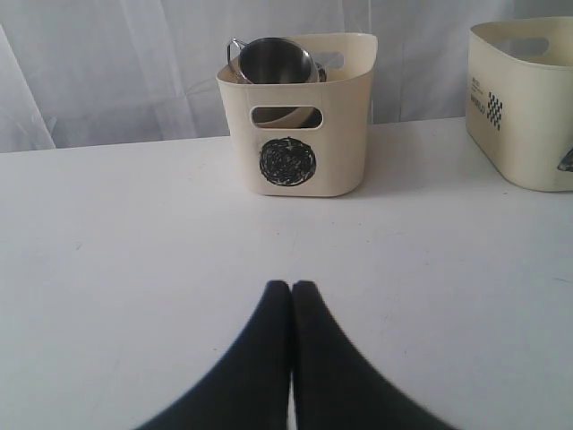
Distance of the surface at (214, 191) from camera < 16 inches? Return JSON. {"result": false}
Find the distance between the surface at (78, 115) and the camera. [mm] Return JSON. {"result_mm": 789}
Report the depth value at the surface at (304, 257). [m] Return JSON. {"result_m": 0.432}
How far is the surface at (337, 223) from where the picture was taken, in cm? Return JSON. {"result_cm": 47.9}
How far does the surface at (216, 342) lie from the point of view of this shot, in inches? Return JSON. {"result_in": 13.7}
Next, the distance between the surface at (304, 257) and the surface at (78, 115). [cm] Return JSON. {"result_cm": 56.4}
